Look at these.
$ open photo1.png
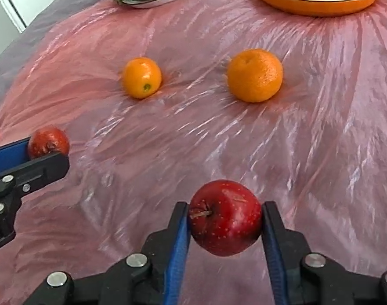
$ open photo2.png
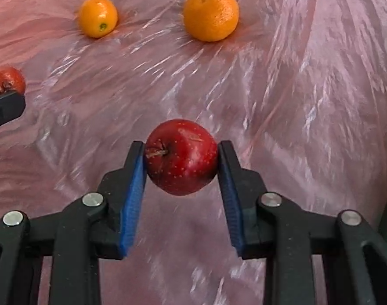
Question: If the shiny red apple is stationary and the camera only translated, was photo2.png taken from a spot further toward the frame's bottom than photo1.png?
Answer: yes

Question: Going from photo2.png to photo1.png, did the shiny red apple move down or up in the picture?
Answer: down

